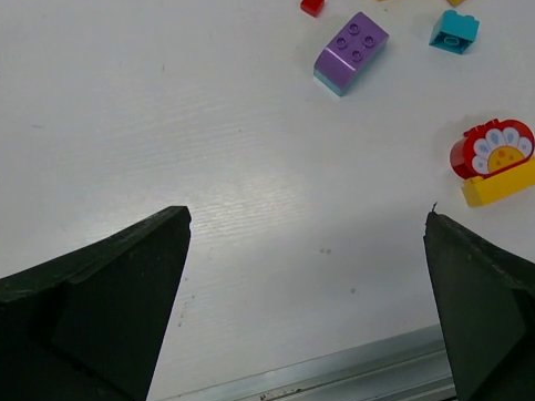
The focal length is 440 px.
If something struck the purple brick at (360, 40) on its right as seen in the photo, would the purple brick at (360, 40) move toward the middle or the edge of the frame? the middle
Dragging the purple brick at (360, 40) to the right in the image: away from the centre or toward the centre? away from the centre
